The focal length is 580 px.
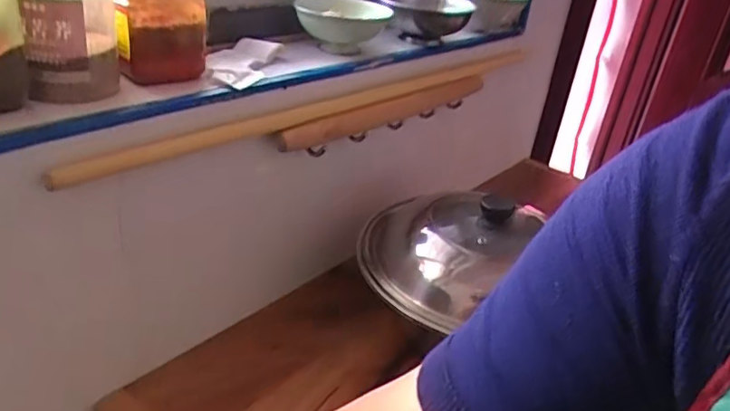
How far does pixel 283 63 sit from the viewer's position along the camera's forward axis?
718mm

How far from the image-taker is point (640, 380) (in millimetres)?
218

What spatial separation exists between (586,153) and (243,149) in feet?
6.575

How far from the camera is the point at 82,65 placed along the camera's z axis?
1.695 feet

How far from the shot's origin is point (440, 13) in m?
0.906

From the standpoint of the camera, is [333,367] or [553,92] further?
[553,92]

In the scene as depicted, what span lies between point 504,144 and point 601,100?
4.245 feet

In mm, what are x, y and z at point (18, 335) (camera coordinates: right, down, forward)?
(-338, 127, 566)

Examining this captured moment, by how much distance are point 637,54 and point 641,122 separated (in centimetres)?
25.0

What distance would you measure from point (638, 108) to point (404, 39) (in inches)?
62.92

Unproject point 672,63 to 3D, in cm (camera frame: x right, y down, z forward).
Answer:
(109.1, -50.3, 205.5)

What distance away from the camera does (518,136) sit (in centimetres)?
125.5

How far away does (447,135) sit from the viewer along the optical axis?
3.262ft

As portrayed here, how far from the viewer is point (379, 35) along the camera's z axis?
0.803 m

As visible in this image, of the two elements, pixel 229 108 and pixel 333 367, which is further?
pixel 333 367

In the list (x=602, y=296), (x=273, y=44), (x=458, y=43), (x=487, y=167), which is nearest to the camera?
(x=602, y=296)

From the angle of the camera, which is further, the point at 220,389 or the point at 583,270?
the point at 220,389

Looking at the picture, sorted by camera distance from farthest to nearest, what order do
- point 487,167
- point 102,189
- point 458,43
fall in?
1. point 487,167
2. point 458,43
3. point 102,189

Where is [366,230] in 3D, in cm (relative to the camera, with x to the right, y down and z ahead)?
(0.2, 3.3, 77.7)

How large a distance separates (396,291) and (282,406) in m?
0.186

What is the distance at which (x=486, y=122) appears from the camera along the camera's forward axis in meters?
1.087

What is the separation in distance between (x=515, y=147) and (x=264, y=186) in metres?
0.740

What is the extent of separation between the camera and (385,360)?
0.729 metres
